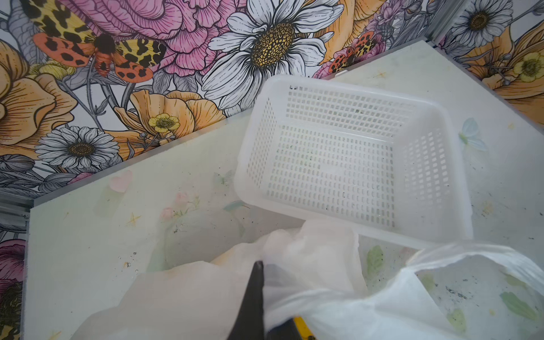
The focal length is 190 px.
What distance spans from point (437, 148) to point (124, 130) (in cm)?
61.6

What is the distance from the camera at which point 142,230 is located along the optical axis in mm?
386

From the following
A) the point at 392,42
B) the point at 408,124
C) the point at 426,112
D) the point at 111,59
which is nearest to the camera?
the point at 111,59

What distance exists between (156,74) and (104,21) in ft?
0.310

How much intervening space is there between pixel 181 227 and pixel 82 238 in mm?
200

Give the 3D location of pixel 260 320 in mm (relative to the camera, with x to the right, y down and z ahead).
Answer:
(-1, 45, 59)

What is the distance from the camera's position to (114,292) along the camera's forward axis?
0.344 metres

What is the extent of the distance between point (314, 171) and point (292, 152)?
0.063 m

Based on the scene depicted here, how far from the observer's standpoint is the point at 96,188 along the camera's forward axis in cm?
42.6

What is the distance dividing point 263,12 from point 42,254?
0.607m

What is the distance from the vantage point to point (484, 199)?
38.6cm

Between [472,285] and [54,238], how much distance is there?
0.786 metres

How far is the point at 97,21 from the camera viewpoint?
0.259 meters

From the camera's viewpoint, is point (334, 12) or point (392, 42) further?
point (392, 42)

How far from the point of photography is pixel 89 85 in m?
0.315

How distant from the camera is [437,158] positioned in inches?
13.28

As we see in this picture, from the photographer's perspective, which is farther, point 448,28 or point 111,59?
point 448,28

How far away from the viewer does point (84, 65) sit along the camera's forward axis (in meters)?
0.290

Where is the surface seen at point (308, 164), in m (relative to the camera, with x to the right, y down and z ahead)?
(0.096, 0.002, 0.425)

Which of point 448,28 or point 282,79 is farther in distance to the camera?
point 448,28

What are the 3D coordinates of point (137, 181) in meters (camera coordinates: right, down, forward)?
(-0.287, 0.037, 0.430)

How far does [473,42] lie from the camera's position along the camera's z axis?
0.552 meters

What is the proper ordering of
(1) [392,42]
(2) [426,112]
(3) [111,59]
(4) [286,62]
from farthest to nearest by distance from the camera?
(1) [392,42] → (4) [286,62] → (2) [426,112] → (3) [111,59]
